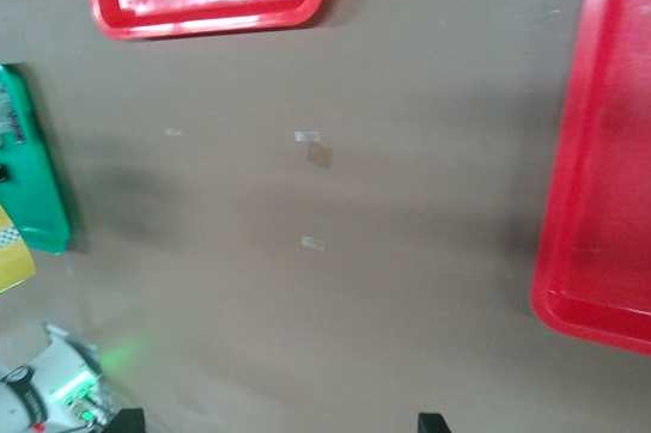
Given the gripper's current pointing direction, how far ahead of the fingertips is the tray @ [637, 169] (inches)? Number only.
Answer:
8.5
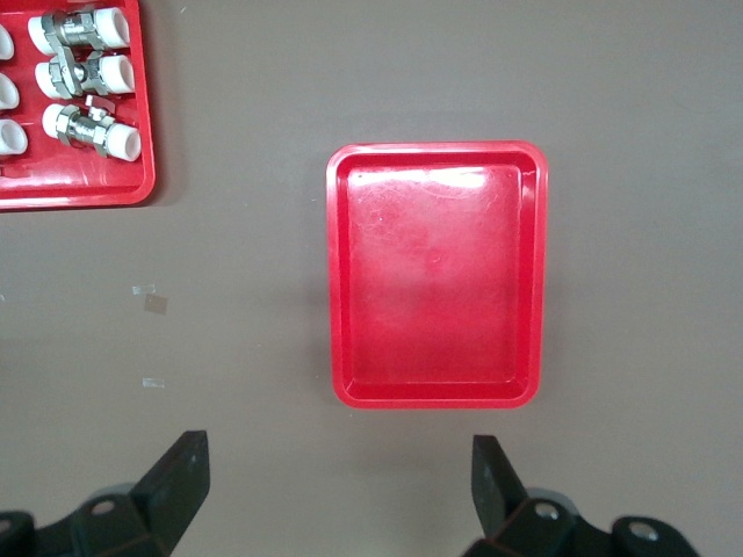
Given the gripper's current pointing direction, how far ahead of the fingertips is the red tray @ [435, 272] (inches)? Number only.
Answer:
16.4
